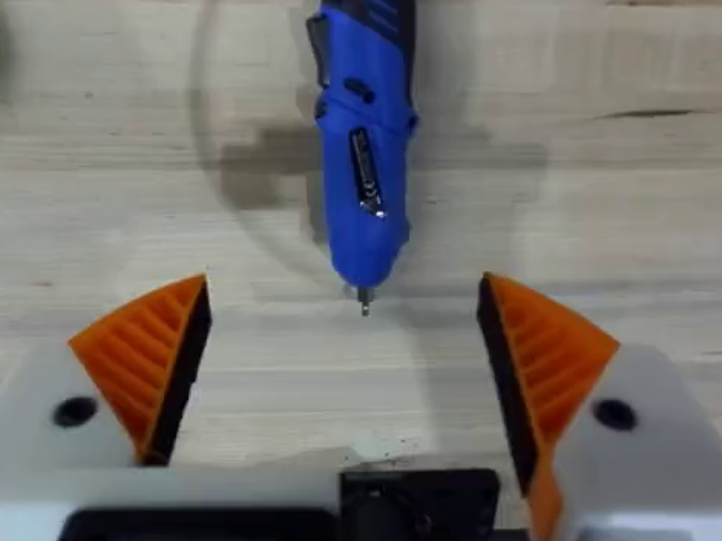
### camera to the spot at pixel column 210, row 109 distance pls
Maybe 31.5 cm.

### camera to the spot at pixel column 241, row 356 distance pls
Maybe 38.7 cm.

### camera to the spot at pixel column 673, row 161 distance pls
Maybe 35.8 cm.

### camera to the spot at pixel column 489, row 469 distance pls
Maybe 45.1 cm.

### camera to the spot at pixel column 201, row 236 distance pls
Maybe 34.7 cm.

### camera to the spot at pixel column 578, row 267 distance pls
Maybe 38.3 cm.

